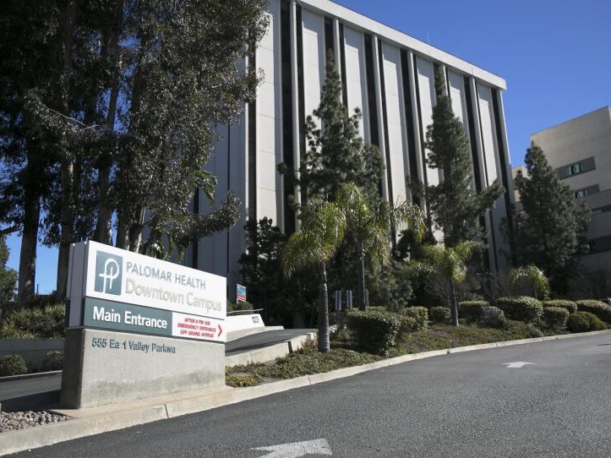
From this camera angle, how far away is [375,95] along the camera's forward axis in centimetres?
4717

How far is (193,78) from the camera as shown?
1958cm

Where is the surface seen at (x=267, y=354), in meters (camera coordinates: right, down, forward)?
(-0.90, 2.96, 12.74)

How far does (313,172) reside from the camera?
106 feet

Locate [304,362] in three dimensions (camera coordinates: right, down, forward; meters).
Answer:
(-0.02, 3.01, 12.17)

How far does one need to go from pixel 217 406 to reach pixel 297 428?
2574 mm

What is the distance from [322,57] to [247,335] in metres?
29.2

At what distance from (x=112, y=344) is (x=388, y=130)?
136 ft

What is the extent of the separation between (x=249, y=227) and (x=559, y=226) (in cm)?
2609

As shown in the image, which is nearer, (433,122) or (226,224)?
(226,224)

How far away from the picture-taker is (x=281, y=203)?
3925cm

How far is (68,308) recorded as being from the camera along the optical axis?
26.5 feet

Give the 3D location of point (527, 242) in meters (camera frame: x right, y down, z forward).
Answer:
(18.75, 1.11, 46.41)

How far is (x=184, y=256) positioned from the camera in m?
37.4

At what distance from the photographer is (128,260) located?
8797 mm

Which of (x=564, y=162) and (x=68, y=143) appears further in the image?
(x=564, y=162)

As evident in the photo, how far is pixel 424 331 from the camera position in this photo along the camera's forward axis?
744 inches

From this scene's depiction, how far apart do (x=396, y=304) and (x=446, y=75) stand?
3050 centimetres

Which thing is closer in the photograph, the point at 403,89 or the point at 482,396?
the point at 482,396

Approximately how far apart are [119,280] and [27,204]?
17895 millimetres

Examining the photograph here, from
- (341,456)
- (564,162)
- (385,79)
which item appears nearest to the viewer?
(341,456)

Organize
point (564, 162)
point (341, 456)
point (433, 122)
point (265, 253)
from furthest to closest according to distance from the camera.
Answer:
point (564, 162)
point (433, 122)
point (265, 253)
point (341, 456)

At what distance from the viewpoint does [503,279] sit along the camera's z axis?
3972cm
